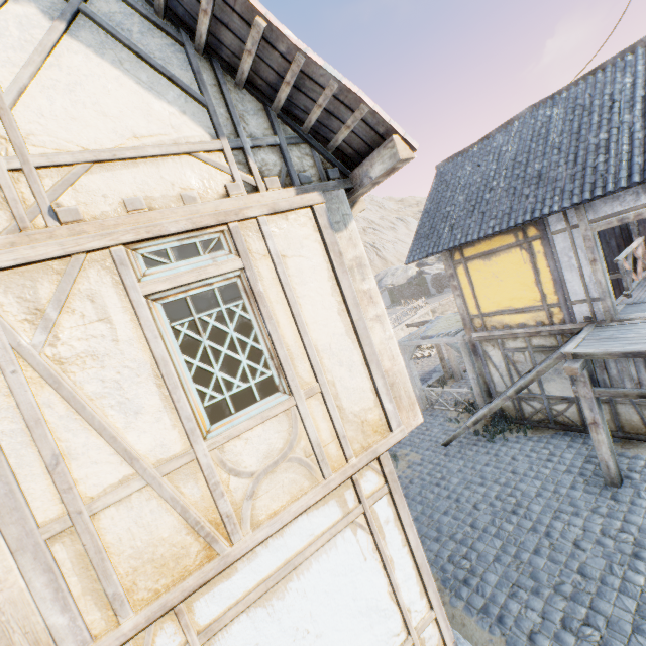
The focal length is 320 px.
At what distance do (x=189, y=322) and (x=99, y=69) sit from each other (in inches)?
91.2

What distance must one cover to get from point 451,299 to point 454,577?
117 ft

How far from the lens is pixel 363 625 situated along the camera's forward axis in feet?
12.0

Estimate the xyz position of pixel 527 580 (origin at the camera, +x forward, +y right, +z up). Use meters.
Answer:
(5.66, 3.58, -4.52)

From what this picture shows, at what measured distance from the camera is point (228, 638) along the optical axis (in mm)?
2973

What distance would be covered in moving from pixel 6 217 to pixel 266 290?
6.68ft

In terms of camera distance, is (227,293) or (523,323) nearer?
(227,293)

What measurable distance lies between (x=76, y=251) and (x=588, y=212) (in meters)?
9.24

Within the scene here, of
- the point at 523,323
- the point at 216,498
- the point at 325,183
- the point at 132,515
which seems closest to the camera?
the point at 132,515

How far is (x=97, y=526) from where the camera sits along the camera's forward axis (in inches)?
95.9

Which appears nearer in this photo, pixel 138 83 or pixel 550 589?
pixel 138 83

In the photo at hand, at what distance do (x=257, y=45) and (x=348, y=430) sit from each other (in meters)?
3.85

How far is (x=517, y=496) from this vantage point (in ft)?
24.5

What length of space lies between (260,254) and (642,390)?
7.28 metres

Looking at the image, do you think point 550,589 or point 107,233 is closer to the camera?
point 107,233

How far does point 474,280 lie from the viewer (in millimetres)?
9664

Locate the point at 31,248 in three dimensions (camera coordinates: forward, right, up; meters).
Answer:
(2.35, -2.12, 0.54)

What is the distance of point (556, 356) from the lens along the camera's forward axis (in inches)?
269

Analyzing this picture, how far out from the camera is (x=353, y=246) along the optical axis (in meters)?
3.79

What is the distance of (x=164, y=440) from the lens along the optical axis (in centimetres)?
269

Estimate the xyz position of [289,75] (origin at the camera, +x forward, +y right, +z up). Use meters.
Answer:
(3.09, -0.32, 2.37)

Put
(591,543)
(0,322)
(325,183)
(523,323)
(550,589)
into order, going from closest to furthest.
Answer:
(0,322) < (325,183) < (550,589) < (591,543) < (523,323)

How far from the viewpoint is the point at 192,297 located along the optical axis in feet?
9.50
